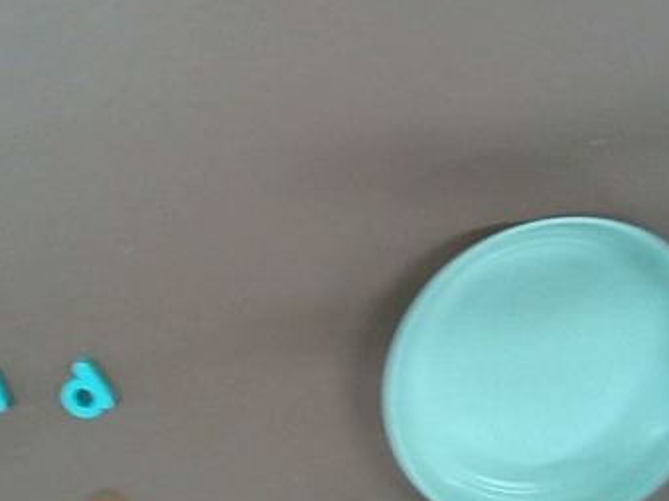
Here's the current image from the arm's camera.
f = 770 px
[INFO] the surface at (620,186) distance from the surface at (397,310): 5.7 in
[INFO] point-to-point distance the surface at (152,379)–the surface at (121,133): 5.5 in
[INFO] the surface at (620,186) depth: 16.9 in
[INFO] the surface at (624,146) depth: 16.7 in
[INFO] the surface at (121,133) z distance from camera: 15.7 in
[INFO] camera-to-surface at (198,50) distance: 15.4 in
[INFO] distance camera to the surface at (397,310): 17.2 in
